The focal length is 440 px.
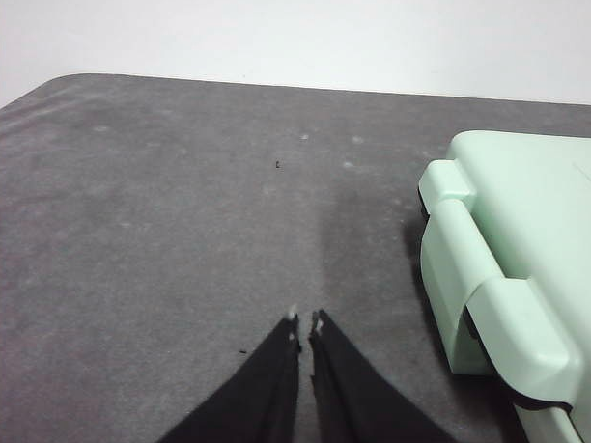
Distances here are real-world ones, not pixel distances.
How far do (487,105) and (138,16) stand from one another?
0.534 metres

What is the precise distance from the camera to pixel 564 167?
283mm

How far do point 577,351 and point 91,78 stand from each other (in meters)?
0.721

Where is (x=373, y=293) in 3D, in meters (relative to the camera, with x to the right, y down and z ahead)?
(0.054, 0.050, 0.304)

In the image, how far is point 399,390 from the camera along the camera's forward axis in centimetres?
24.0

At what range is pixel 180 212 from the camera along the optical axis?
1.240ft

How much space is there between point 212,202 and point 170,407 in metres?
0.203

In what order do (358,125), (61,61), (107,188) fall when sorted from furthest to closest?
(61,61) → (358,125) → (107,188)

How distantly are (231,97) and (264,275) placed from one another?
0.402 m

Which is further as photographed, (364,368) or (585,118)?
(585,118)

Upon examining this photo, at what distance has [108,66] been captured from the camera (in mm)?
690

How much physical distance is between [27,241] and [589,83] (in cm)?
78.9

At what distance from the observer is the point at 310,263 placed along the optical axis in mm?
329

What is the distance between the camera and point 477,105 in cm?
65.9

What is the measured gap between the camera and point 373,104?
64.7 cm

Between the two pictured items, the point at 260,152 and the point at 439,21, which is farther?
the point at 439,21

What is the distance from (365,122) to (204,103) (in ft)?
0.735

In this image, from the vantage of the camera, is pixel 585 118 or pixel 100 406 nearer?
pixel 100 406

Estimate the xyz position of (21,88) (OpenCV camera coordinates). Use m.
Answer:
(-0.434, -0.212, 0.709)

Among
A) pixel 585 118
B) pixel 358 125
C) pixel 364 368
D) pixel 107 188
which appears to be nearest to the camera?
pixel 364 368

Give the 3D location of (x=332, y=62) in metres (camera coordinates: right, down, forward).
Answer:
(0.058, -0.247, 0.678)

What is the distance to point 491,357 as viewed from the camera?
0.184m

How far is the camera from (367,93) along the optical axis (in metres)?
0.694
